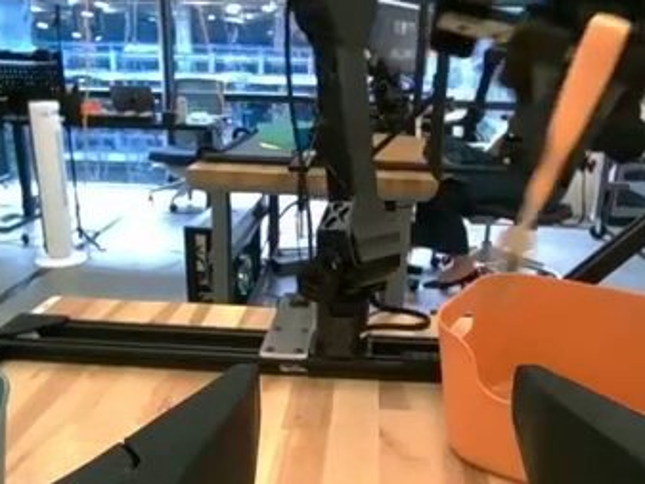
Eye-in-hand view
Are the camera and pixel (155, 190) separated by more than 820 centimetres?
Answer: nope
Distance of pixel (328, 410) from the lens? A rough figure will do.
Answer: ~56 centimetres
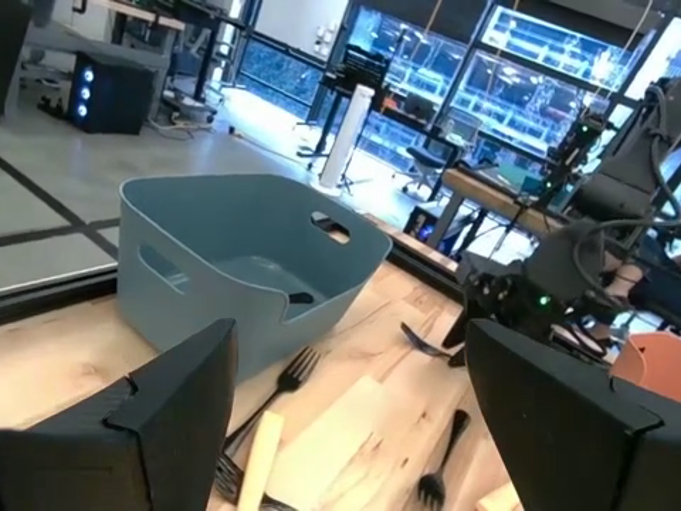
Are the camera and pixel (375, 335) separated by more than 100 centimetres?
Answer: nope
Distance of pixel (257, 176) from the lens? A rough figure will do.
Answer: ~53 centimetres
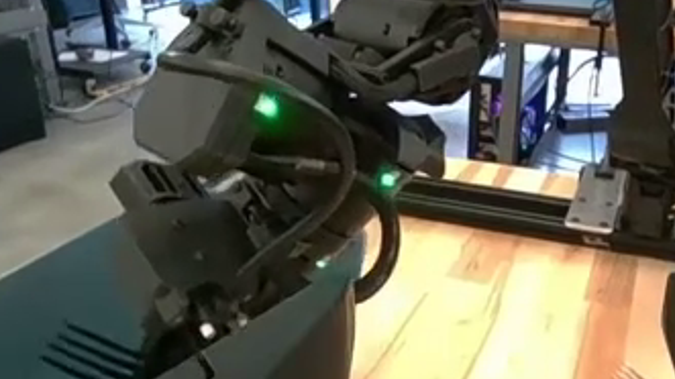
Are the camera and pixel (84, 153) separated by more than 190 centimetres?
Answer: yep
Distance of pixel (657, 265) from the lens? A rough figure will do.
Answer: ~61 centimetres
